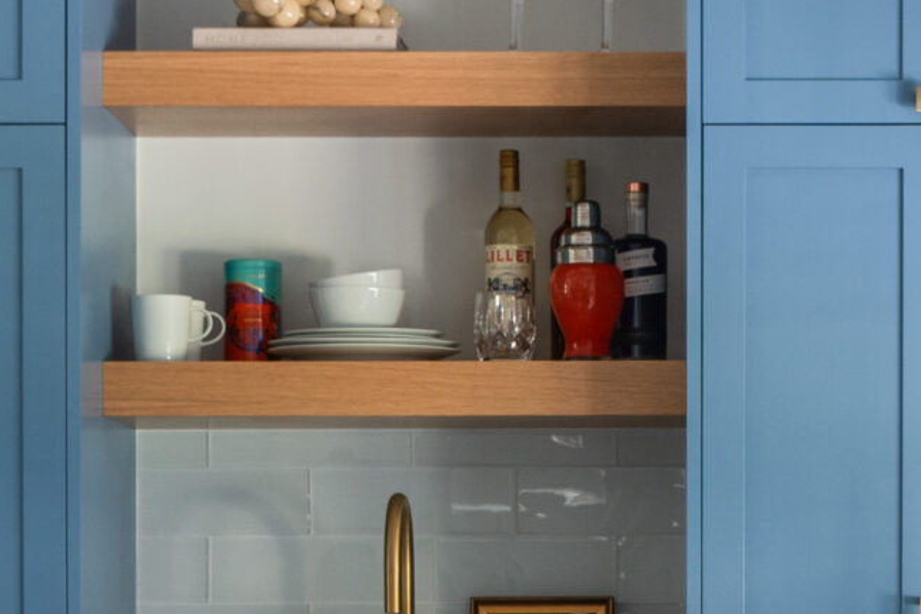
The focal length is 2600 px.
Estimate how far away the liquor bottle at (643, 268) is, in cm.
405.9
